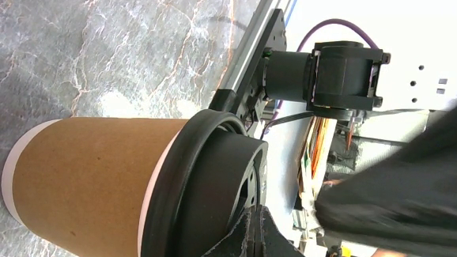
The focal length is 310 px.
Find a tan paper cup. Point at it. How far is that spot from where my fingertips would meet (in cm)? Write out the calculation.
Where the fingertips would meet: pixel (254, 212), depth ≈ 14.9 cm
Tan paper cup: pixel (80, 175), depth ≈ 11.4 cm
Forward = object depth - fingertip depth = 11.4 - 14.9 = -3.5 cm
Right of the fingertips ≈ -6.4 cm
Down from the fingertips ≈ -1.8 cm
Distance = √(forward² + right² + down²) = √((-3.5)² + (-6.4)² + (-1.8)²) = 7.5 cm
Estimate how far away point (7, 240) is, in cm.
14.6
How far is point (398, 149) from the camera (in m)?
0.09
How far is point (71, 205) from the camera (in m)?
0.11
